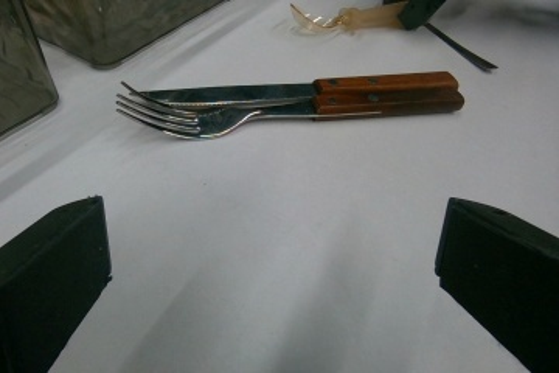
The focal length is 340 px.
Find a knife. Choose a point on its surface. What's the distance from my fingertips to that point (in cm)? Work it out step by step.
Where the fingertips would meet: at (270, 208), depth ≈ 11.4 cm
Knife: at (267, 95), depth ≈ 19.4 cm
Forward = object depth − fingertip depth = 19.4 − 11.4 = 8.0 cm
Right of the fingertips ≈ 0.5 cm
Down from the fingertips ≈ -6.0 cm
Distance = √(forward² + right² + down²) = √(8.0² + 0.5² + (-6.0)²) = 10.0 cm
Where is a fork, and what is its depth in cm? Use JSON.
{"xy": [208, 123], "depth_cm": 18.1}
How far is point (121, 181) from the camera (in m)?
0.156
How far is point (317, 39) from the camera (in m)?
0.253
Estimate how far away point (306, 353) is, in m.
0.118
